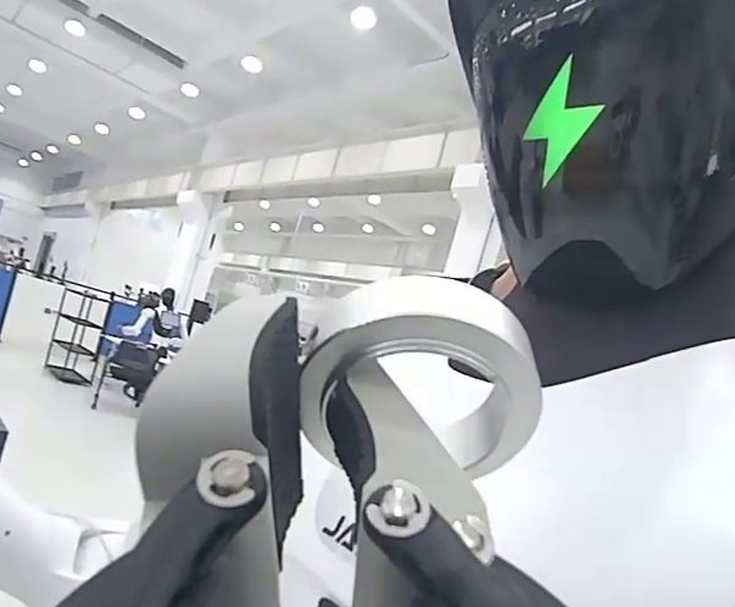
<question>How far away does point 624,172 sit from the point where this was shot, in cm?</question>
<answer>31.7 centimetres</answer>
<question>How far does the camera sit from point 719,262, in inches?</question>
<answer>13.2 inches</answer>
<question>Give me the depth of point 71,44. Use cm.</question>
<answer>678.5 centimetres</answer>
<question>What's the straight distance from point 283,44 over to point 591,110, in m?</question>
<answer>6.406 metres</answer>
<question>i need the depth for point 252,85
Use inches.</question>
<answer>272.2 inches</answer>
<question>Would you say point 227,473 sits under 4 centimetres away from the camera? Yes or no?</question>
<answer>No</answer>
